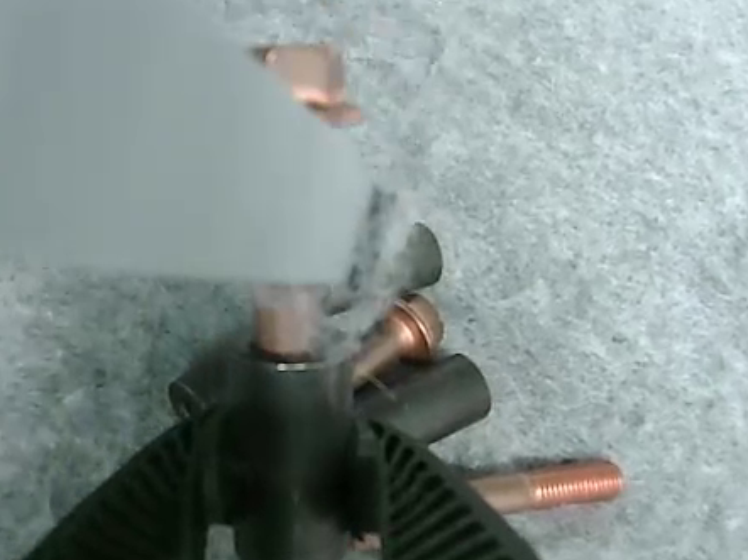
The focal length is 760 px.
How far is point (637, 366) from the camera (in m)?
0.211
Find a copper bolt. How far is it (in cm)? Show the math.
Pixel: (412, 332)
Edges: (380, 334), (418, 361)
Size in the image = sqrt((418 - 380)**2 + (361 - 334)**2) = 47 px
Real size ~ 1.2 cm
Depth = focal length * real size / size in the image = 760 * 1.2 / 47 = 19.4 cm
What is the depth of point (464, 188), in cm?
23.0
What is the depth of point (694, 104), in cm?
28.5
